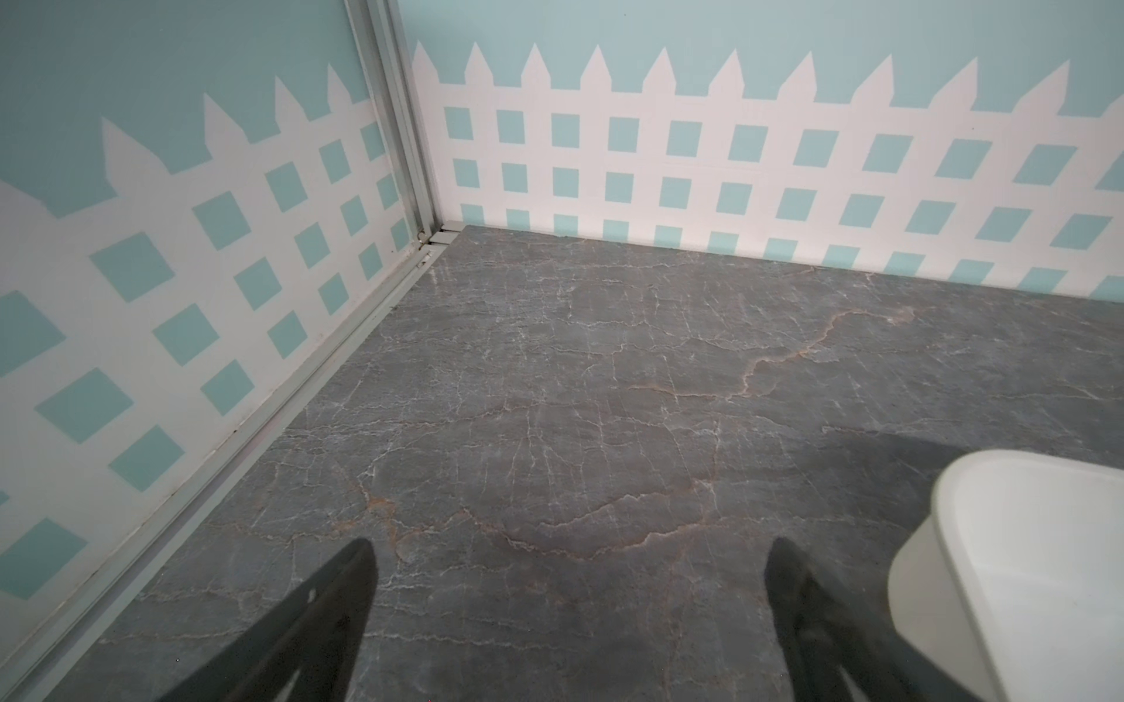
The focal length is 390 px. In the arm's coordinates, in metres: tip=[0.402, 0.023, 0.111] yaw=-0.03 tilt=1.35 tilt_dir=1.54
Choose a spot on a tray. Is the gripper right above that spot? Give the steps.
Tray: pixel (919, 582)
Going straight down, the gripper lands at: (564, 678)
Offset right in the image ≈ 0.139 m
Offset up in the image ≈ 0.020 m
Image right, in the arm's axes = (cos(yaw), sin(yaw)) = (cos(-0.03), sin(-0.03)) = (1.000, -0.030)
Image up, in the arm's axes = (-sin(yaw), cos(yaw)) = (0.030, 1.000)
Move = offset right · image right + offset up · image up = 0.139 · (1.000, -0.030) + 0.020 · (0.030, 1.000) = (0.140, 0.016) m
Target = tip + move = (0.402, 0.023) + (0.140, 0.016) = (0.542, 0.039) m
Distance to move = √(0.140² + 0.016²) = 0.141 m
Lined up (within 0.02 m)? 0.141 ≥ 0.02, so no
